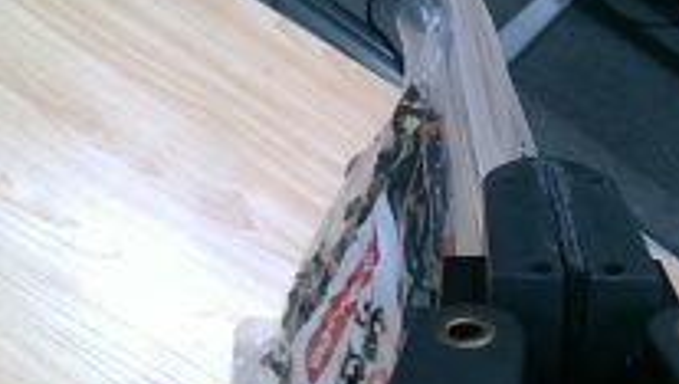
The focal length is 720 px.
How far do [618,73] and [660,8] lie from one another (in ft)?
1.129

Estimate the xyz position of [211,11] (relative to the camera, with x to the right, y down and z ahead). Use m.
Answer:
(-0.094, -0.138, 0.572)

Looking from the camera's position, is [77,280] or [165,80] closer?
[77,280]

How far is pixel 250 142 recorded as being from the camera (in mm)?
508

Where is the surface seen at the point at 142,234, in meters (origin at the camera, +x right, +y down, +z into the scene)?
(-0.114, 0.026, 0.456)

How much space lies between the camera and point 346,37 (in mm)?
1468

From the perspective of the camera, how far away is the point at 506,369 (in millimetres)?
66

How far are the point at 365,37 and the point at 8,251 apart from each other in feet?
3.679

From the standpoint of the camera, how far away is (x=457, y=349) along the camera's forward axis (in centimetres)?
7.0

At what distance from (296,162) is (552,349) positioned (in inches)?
17.00

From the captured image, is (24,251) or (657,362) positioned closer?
(657,362)

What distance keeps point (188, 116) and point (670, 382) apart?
473 mm

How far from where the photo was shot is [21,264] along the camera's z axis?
0.434 metres

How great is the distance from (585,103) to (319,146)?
1.123m

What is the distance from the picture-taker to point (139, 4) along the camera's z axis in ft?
1.849

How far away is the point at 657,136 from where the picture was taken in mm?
1468

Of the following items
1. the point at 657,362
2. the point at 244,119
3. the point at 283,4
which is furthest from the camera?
the point at 283,4

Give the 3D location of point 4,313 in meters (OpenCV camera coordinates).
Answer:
(-0.173, 0.064, 0.417)

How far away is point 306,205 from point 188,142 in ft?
0.289

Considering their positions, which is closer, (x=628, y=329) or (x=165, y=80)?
(x=628, y=329)

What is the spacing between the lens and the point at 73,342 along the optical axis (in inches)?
16.25

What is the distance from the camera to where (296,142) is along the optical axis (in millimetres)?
515

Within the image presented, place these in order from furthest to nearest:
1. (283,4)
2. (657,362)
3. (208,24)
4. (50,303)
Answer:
(283,4)
(208,24)
(50,303)
(657,362)
